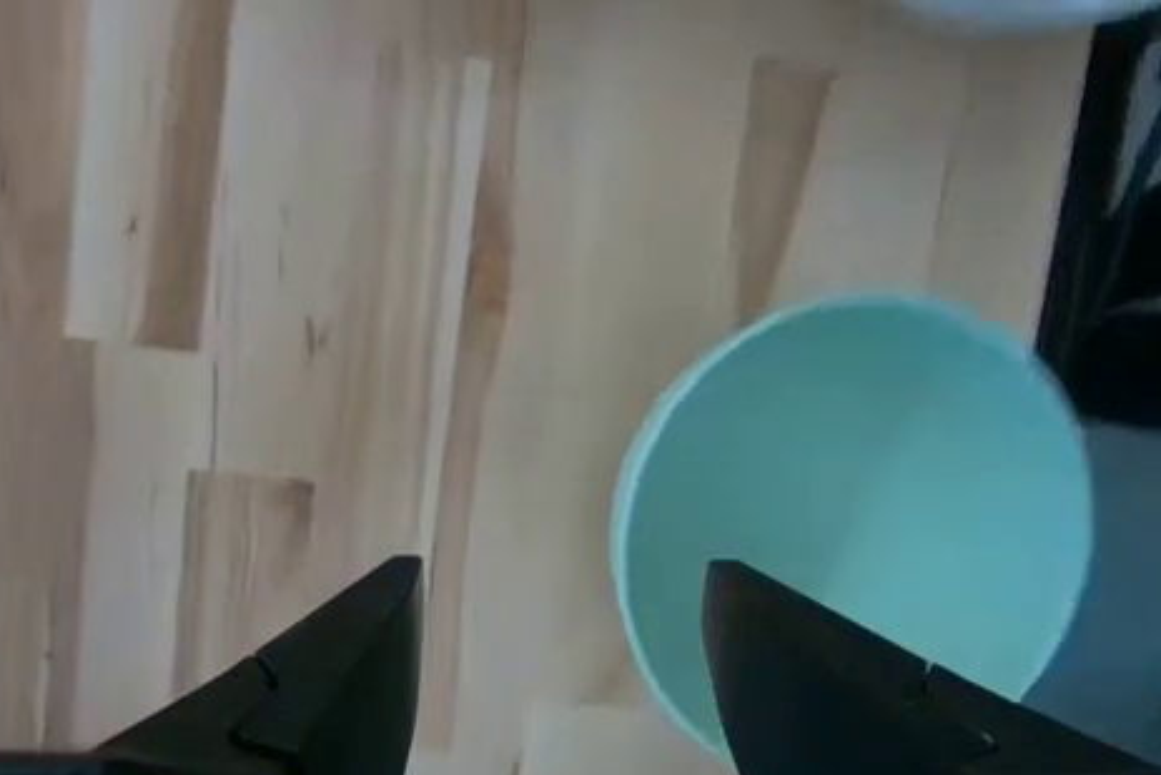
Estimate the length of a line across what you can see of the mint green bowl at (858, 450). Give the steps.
Real size ≈ 15.2 cm
Edges: (612, 557), (1085, 469)
Apparent size = √((1085 − 612)² + (557 − 469)²) = 481 px
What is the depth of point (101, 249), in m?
0.273
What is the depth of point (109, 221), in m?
0.273
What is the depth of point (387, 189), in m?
0.284
